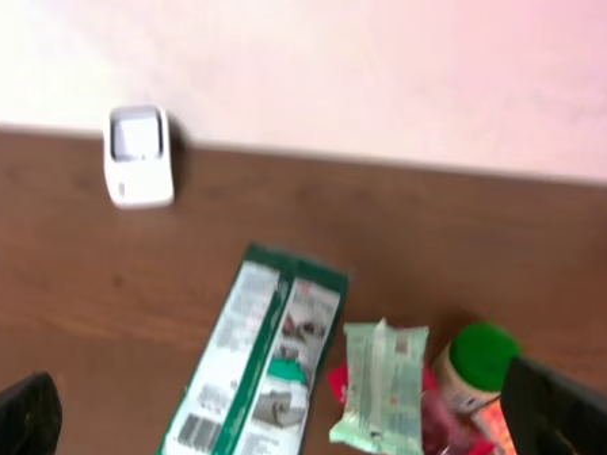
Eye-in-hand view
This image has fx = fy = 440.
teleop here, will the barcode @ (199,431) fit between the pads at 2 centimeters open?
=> no
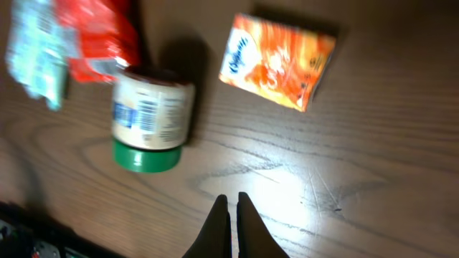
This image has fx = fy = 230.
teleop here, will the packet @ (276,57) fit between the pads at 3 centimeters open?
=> no
